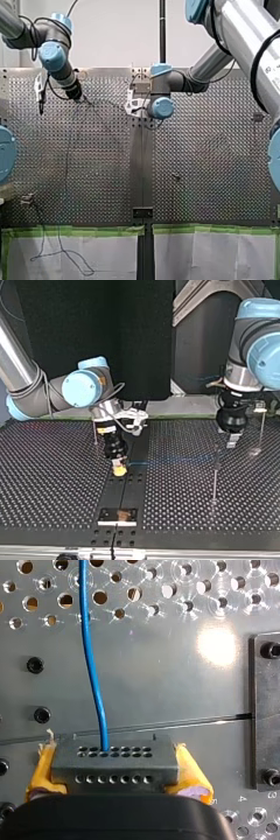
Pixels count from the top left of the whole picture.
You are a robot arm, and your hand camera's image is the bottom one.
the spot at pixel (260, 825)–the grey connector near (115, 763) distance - 172 millimeters
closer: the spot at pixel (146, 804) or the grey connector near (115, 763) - The spot at pixel (146, 804)
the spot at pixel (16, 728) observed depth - 210 millimeters
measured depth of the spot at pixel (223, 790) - 236 millimeters
